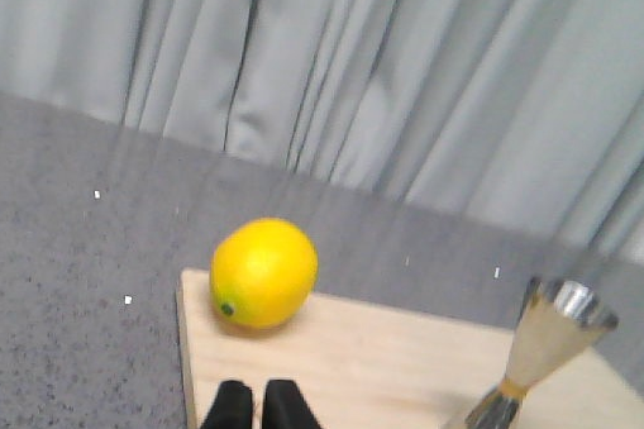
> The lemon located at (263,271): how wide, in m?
0.070 m
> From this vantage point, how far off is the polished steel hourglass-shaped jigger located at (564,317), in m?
0.307 m
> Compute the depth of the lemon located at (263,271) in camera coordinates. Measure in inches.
15.0 in
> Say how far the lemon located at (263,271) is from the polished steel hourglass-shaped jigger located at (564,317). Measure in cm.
16.5 cm
